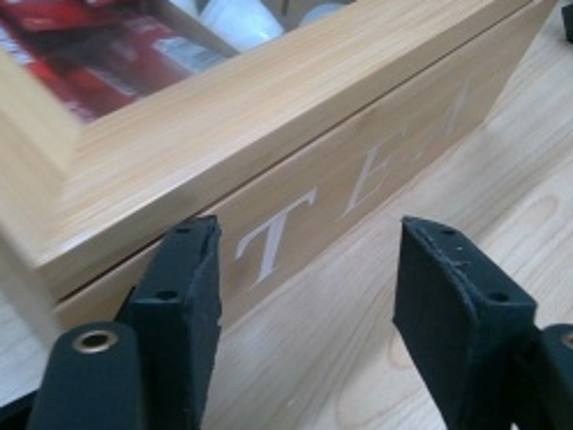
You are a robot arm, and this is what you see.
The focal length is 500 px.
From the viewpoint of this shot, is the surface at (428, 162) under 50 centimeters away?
yep

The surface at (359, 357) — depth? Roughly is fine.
17 centimeters

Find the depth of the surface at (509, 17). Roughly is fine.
18 centimeters

